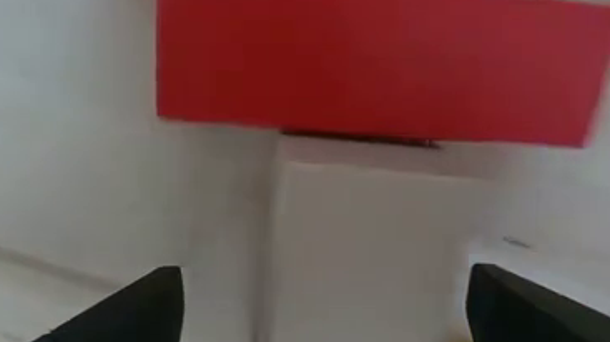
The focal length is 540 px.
Q1. I need to line up with the tan block seen at (356,294). How far sideways?
A1. Right 0.4 cm

Q2. Sideways distance, fingertips to the crosswise red block seen at (386,55)?
A2. Right 0.8 cm

Q3. Find how much the crosswise red block seen at (386,55) is above or below the end effector axis, per the wrist camera.
Options: up 4.6 cm | down 4.6 cm
A3. up 4.6 cm

